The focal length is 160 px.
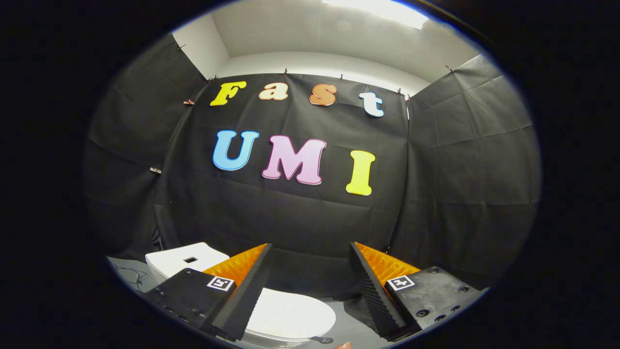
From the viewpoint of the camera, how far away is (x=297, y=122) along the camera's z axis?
1.003 metres

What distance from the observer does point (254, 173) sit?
3.115 ft

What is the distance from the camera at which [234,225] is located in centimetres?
90.5

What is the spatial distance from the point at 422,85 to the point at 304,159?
1766 millimetres

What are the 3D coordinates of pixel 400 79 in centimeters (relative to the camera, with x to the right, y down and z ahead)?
(94.2, -121.9, 116.1)

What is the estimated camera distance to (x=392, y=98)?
106.0 centimetres

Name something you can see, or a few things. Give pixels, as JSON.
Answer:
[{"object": "thin cable", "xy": [137, 278]}, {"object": "grey floor", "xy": [348, 325]}]

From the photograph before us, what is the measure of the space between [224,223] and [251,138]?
2.309 feet

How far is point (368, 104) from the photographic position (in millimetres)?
1033

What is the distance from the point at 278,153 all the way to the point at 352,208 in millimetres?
609

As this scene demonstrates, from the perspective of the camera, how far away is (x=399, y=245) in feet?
2.758

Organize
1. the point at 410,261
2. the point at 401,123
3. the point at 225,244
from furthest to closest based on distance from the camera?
the point at 401,123, the point at 225,244, the point at 410,261

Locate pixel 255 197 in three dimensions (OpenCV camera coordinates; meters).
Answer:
(-0.372, 0.147, 0.930)

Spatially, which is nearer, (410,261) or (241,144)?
(410,261)

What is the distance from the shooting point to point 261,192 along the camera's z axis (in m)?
0.935

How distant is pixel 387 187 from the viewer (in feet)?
3.105

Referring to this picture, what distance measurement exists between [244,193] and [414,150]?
1219mm
